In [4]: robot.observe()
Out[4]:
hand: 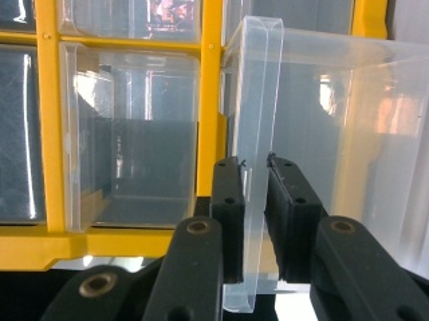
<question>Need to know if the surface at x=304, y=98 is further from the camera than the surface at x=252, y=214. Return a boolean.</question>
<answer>true</answer>
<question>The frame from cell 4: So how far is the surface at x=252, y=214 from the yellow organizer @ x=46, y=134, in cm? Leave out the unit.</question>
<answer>14.2</answer>
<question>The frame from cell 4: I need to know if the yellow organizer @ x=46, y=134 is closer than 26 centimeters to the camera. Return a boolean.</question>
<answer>true</answer>
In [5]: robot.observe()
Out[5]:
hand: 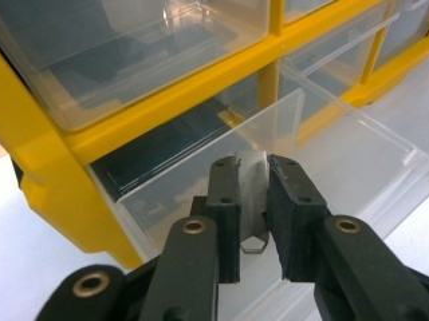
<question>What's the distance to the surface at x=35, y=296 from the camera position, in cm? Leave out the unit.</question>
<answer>20.4</answer>
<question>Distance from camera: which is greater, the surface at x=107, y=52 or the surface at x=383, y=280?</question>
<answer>surface at x=107, y=52</answer>
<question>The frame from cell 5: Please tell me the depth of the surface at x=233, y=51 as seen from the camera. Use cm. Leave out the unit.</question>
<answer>14.9</answer>
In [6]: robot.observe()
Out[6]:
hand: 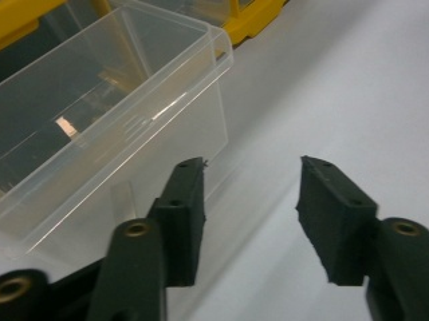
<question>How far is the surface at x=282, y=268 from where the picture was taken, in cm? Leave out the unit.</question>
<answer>16.3</answer>
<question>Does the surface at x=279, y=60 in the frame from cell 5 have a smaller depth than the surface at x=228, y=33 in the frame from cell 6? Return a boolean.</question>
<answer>true</answer>
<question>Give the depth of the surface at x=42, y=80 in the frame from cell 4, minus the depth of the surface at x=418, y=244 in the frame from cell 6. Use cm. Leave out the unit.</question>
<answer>11.5</answer>
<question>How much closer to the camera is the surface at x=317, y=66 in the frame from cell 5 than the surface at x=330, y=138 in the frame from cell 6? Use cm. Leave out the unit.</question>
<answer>2.8</answer>
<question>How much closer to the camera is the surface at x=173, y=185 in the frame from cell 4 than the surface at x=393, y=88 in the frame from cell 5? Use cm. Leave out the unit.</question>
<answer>9.8</answer>
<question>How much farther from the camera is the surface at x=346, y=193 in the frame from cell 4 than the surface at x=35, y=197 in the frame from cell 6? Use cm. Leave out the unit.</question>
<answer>9.2</answer>
